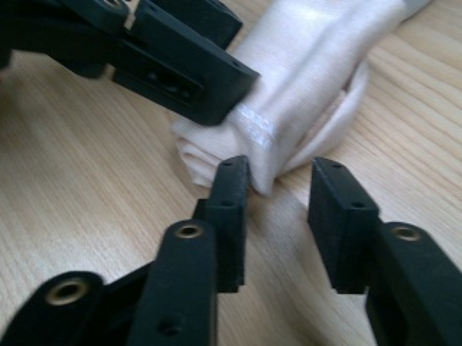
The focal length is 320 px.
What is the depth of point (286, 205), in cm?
11.3
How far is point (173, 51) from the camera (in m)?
0.090
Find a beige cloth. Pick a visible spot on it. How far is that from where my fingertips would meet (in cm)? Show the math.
Where the fingertips would meet: at (278, 191), depth ≈ 11.2 cm
Beige cloth: at (308, 43), depth ≈ 9.8 cm
Forward = object depth - fingertip depth = 9.8 - 11.2 = -1.4 cm
Right of the fingertips ≈ 0.8 cm
Down from the fingertips ≈ -4.7 cm
Distance = √(forward² + right² + down²) = √((-1.4)² + 0.8² + (-4.7)²) = 5.0 cm
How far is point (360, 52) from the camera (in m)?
0.093
